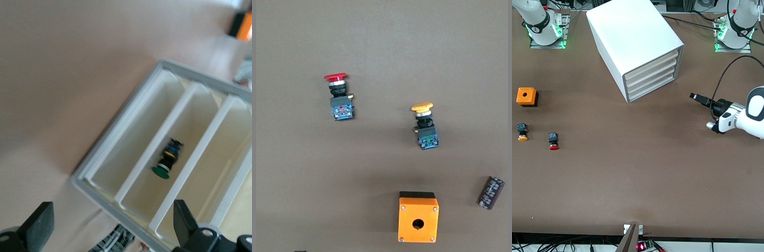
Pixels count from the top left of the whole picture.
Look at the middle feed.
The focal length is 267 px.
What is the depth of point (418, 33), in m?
0.453
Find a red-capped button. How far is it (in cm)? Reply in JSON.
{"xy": [340, 97], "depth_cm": 45.6}
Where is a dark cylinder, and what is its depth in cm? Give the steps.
Pixel: (491, 193)
Opposite edges: (483, 207), (497, 179)
Size in the image = √((497 − 483)² + (207 − 179)²) = 31 px
Physical size ≈ 6.4 cm
Depth = focal length × physical size / size in the image = 267 × 6.4 / 31 = 55.1 cm
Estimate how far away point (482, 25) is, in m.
0.453
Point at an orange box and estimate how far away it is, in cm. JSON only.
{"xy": [418, 218], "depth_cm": 48.9}
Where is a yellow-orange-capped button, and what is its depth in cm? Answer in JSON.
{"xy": [425, 123], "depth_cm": 47.5}
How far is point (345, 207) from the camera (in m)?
0.545
